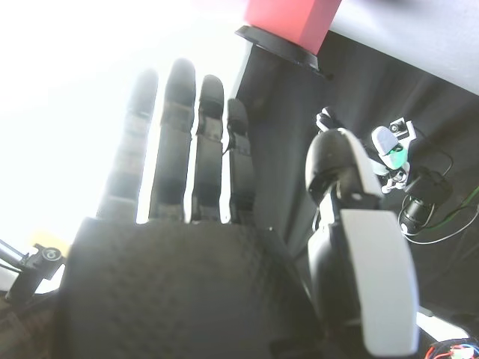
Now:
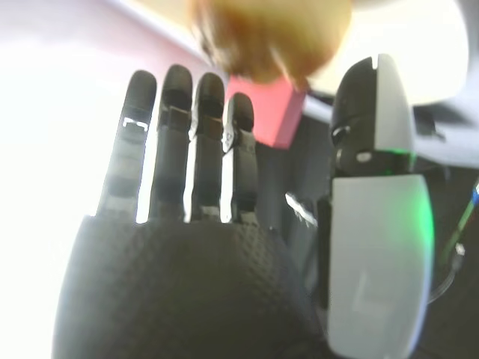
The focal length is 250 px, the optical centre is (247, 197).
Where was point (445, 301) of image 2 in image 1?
[458, 249]
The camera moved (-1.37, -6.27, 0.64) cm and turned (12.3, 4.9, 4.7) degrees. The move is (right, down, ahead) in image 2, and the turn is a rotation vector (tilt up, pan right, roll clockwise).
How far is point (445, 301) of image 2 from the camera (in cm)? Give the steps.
In image 1: (458, 249)
Lens distortion: too large to triangulate
Depth ~ 90.1 cm
